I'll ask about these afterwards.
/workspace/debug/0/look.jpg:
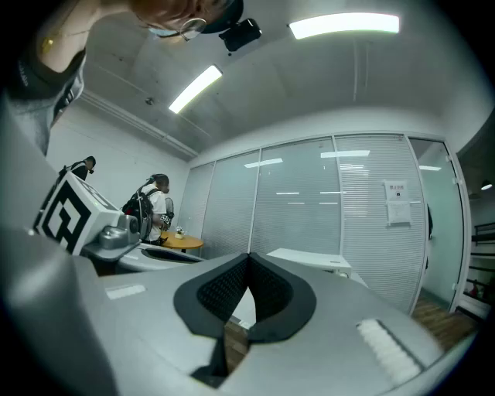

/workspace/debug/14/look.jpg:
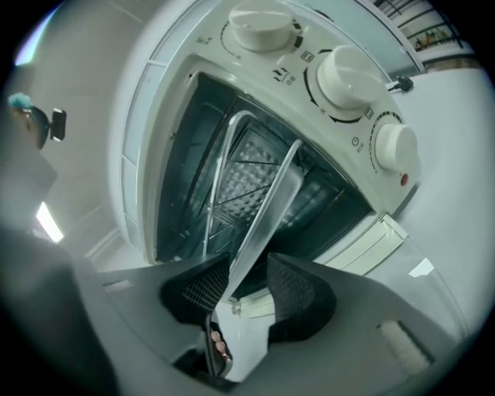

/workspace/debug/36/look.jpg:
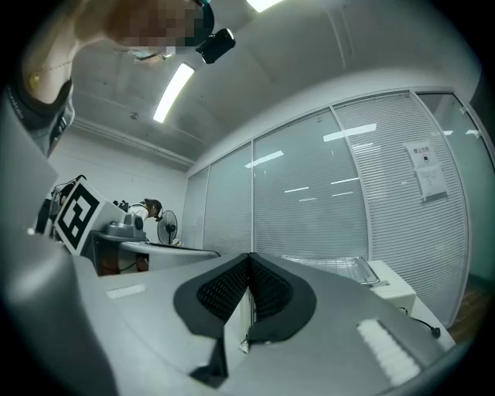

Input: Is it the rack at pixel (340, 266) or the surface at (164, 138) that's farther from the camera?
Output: the surface at (164, 138)
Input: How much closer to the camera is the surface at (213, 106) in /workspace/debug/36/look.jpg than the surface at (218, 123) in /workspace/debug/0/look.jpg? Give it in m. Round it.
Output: 0.6 m
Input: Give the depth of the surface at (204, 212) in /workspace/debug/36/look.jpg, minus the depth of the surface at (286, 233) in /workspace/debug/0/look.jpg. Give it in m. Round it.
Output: 0.7 m
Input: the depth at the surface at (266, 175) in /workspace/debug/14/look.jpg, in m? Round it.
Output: about 0.3 m
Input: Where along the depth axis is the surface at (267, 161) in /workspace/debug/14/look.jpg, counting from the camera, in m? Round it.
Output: about 0.3 m
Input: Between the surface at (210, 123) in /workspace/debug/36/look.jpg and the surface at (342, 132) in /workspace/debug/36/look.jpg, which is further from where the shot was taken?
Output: the surface at (210, 123) in /workspace/debug/36/look.jpg
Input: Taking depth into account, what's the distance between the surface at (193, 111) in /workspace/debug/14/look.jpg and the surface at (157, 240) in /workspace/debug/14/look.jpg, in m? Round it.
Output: about 0.2 m
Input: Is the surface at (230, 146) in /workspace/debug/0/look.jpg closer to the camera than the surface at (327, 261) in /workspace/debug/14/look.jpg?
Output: no
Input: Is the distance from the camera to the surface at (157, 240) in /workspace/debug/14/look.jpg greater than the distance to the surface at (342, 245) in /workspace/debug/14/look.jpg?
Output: yes
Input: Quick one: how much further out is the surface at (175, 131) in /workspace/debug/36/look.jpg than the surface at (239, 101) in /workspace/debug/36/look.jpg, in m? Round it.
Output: about 0.4 m
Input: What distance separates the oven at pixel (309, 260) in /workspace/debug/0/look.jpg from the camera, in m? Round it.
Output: about 0.5 m
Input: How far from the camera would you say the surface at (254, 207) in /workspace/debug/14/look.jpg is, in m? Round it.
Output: about 0.4 m
